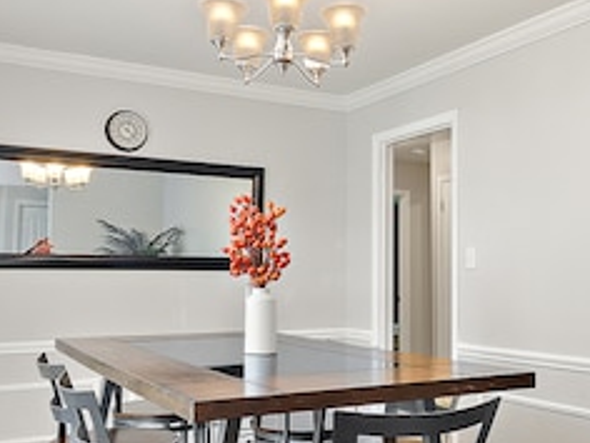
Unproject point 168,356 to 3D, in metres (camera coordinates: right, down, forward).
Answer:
(-0.40, 0.44, 2.49)

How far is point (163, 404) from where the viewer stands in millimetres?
1780

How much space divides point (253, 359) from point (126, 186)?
8.89ft

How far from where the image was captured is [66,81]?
4798 mm

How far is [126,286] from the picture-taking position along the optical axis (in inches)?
191

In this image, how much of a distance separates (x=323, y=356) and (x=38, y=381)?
269cm

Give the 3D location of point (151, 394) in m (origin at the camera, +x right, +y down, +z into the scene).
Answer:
(-0.35, 0.43, 1.89)

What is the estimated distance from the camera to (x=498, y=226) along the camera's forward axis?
4.10m

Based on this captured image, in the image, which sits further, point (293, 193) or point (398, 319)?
point (398, 319)

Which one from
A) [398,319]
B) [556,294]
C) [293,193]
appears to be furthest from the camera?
[398,319]

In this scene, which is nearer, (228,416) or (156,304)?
(228,416)

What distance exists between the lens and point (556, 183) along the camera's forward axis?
147 inches

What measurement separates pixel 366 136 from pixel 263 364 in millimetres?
3323

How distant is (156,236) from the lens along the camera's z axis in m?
4.94

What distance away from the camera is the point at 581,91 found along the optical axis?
3615mm

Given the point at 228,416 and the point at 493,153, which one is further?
the point at 493,153

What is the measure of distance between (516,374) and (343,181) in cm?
368

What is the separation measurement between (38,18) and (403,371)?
2993 mm

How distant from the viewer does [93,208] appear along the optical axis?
4.78 meters

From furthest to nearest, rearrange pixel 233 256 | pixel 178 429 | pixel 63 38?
pixel 63 38 > pixel 178 429 > pixel 233 256

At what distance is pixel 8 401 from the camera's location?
450 centimetres

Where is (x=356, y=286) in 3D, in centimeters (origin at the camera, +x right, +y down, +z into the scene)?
(46, 48, 545)

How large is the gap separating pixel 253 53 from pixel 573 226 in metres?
1.80
